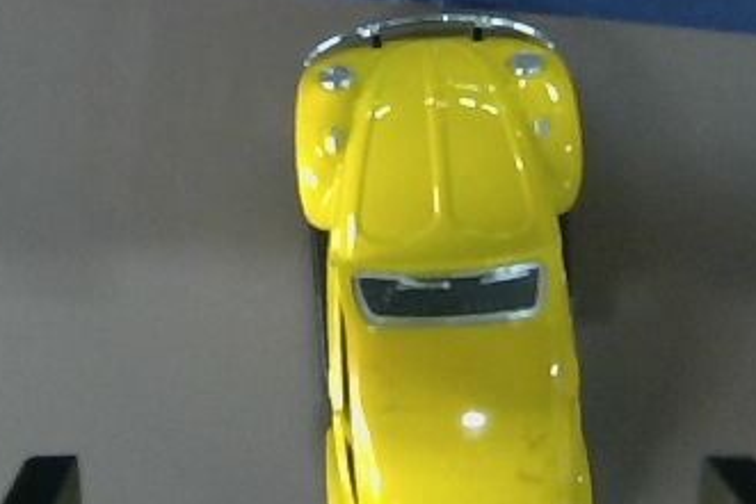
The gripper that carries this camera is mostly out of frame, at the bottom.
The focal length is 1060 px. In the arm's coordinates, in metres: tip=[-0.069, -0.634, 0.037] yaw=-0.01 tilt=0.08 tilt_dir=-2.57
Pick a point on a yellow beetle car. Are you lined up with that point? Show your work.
Yellow beetle car: at (439, 147)
Going straight down, the gripper lands at: (382, 471)
Error right in the image: about 0.009 m
Error up in the image: about 0.050 m
Image right, in the arm's axes = (cos(yaw), sin(yaw)) = (cos(-0.01), sin(-0.01)) = (1.000, -0.010)
Image up, in the arm's axes = (-sin(yaw), cos(yaw)) = (0.010, 1.000)
Move = error right * image right + error up * image up = 0.009 * (1.000, -0.010) + 0.050 * (0.010, 1.000) = (0.009, 0.050) m
New position = tip + move = (-0.069, -0.634) + (0.009, 0.050) = (-0.060, -0.584) m
Length of the move = sqrt(0.009^2 + 0.050^2) = 0.051 m
Lined up (within 0.02 m)? 0.051 >= 0.02, so no
